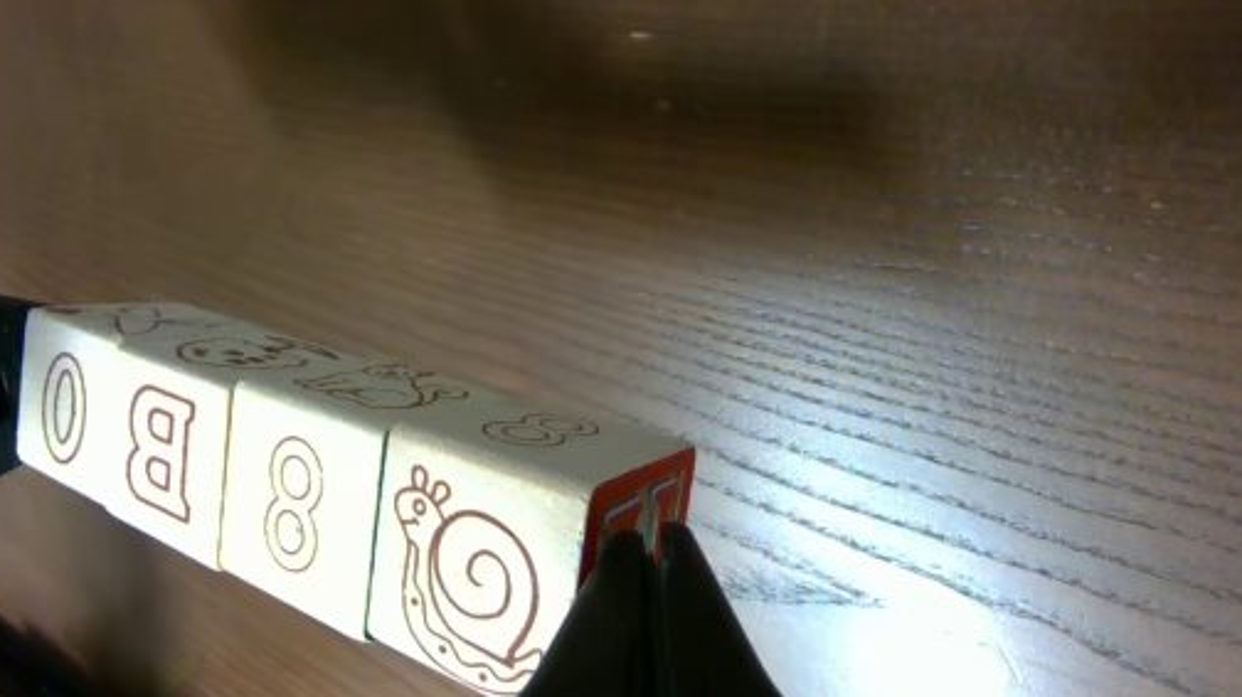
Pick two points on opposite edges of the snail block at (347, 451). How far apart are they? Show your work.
True size ≈ 4.1 cm
Opposite edges: (303, 613), (373, 359)
Size in the image = sqrt((373 - 303)^2 + (613 - 359)^2) = 263 px
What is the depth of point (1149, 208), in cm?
15.0
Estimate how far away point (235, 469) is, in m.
0.12
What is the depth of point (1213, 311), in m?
0.15
